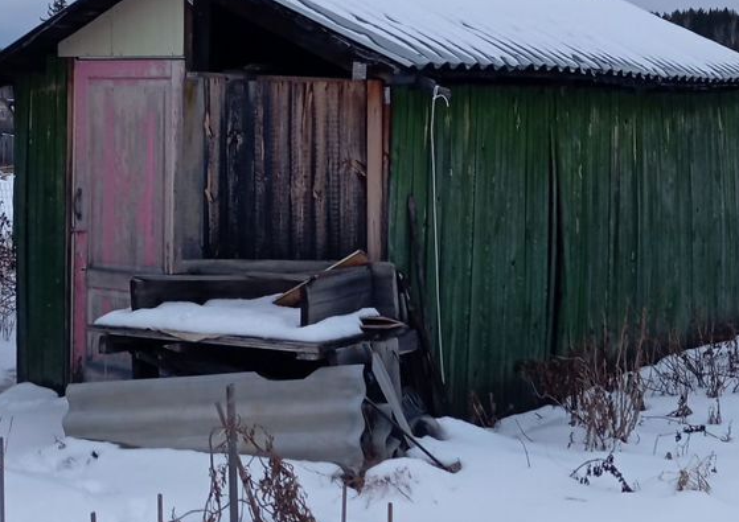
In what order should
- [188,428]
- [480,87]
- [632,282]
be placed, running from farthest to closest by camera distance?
[632,282] → [480,87] → [188,428]

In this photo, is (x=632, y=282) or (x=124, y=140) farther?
(x=632, y=282)

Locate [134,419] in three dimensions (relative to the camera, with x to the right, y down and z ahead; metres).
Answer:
(-1.30, 0.87, 6.97)

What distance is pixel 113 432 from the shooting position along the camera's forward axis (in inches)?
277

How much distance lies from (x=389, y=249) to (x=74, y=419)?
206 centimetres

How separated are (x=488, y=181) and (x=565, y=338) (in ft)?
4.90

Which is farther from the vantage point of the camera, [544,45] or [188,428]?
[544,45]

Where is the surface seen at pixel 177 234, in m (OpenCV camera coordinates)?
(-1.18, -0.17, 7.66)

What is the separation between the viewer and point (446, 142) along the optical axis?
7774 millimetres

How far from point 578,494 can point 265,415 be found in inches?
65.8

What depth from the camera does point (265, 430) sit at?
6.46 metres

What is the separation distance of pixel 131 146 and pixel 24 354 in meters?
1.95

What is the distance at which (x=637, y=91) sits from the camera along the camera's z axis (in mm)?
9700

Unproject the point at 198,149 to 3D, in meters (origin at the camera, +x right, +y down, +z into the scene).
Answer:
(-1.05, -0.68, 7.59)

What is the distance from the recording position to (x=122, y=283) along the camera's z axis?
319 inches

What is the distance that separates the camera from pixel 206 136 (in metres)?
7.60

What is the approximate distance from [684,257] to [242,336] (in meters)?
5.05

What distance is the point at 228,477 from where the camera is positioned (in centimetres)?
582

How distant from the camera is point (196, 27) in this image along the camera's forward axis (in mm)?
7643

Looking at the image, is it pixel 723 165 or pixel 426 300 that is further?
pixel 723 165

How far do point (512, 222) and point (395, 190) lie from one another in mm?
1303

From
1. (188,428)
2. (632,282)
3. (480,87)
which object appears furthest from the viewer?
(632,282)

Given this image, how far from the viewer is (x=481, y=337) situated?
8196 millimetres
